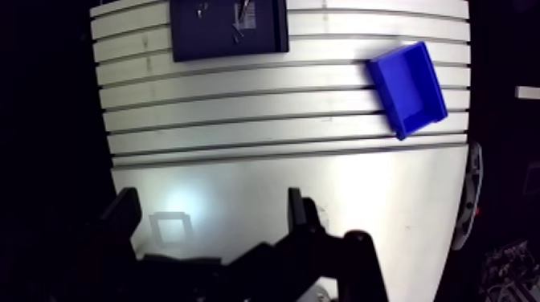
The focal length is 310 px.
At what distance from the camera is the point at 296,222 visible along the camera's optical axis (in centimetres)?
13.1

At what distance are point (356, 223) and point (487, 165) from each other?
158.2cm

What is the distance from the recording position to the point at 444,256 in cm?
68.1

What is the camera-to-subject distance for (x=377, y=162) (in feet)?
1.970

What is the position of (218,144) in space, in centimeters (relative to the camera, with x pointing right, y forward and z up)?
(-9.6, 60.2, 2.8)

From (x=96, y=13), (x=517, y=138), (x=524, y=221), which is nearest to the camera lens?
(x=96, y=13)

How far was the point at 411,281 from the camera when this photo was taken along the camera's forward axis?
0.705m

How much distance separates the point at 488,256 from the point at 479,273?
16.7 centimetres

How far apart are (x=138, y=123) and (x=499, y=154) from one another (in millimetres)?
2065

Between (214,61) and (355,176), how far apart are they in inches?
14.09

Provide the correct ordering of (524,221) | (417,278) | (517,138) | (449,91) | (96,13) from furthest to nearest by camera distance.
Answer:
(524,221) → (517,138) → (417,278) → (449,91) → (96,13)

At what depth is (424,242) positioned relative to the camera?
2.182 ft

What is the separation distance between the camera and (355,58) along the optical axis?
0.545 metres

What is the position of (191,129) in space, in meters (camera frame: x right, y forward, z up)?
(-0.147, 0.592, 0.058)

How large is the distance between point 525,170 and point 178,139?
91.22 inches

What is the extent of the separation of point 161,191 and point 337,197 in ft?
1.217

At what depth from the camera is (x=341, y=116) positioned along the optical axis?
0.584 metres

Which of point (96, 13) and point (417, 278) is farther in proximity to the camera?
point (417, 278)

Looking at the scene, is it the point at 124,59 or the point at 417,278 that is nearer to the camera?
the point at 124,59

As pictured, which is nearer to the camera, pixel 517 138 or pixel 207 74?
pixel 207 74

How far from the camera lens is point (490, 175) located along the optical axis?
5.424ft

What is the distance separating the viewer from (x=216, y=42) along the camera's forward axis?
0.531 m

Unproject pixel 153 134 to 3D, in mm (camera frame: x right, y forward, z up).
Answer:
(-231, 596, 51)
